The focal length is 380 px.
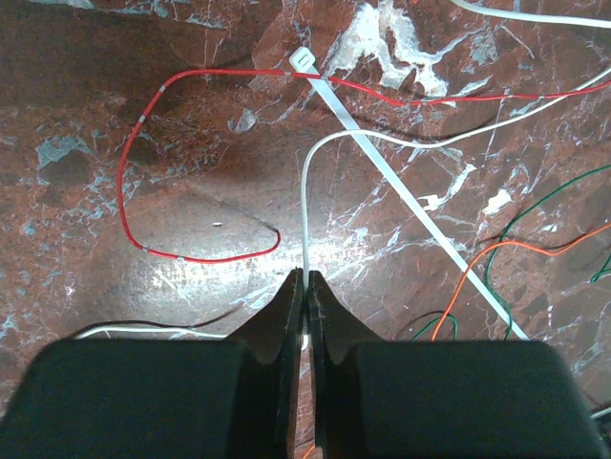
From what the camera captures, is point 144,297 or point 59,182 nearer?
point 59,182

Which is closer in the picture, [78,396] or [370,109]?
[78,396]

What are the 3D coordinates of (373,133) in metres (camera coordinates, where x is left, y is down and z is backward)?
(-0.031, -0.046, -0.176)

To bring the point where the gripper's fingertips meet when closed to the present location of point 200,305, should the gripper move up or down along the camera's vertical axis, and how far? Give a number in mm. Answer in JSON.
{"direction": "down", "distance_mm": 20}

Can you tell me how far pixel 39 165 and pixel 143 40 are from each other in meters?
0.06

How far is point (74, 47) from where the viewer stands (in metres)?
0.12

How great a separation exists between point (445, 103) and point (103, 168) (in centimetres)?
16.0

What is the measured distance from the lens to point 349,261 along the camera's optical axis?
21.1 cm

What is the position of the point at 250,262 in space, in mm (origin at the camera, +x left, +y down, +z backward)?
(28, 16, -188)

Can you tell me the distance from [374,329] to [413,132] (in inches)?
5.07

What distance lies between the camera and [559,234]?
0.27m

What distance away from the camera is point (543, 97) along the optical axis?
20.8 centimetres

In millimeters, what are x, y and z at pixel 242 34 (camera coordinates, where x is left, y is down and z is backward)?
(25, -74, -141)

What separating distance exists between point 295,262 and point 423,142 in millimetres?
91

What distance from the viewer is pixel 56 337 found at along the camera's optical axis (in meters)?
0.17

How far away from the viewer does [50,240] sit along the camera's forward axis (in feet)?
0.49

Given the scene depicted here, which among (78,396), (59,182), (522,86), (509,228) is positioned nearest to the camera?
(78,396)

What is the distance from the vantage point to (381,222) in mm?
207

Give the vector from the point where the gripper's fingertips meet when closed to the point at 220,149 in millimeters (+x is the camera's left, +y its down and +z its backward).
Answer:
(30, -52, -8)

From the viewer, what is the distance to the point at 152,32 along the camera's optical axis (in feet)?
0.43

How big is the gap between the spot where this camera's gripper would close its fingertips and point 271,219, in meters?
0.04

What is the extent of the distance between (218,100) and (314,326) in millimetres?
102

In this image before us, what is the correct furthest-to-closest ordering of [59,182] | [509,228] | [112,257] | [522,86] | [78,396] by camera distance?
[509,228], [522,86], [112,257], [59,182], [78,396]

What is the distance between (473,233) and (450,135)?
7.3cm

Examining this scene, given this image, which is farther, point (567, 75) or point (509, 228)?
point (509, 228)

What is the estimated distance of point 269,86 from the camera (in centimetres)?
15.3

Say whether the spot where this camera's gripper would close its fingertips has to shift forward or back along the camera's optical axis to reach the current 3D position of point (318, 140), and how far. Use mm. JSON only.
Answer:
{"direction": "forward", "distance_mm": 22}
